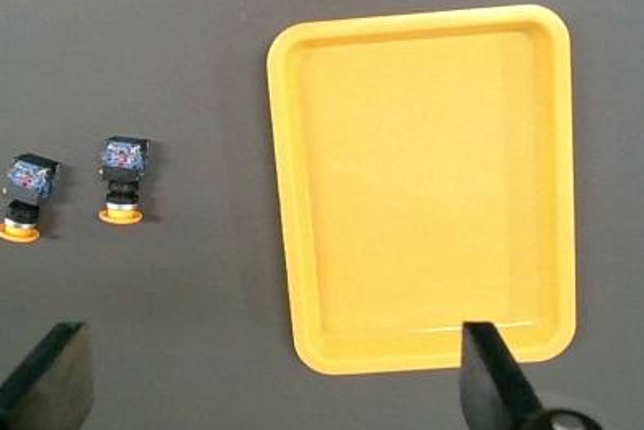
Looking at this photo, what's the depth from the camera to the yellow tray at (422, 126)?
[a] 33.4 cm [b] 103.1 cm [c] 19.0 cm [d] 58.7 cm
[d] 58.7 cm

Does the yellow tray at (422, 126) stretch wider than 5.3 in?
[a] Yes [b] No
[a] Yes

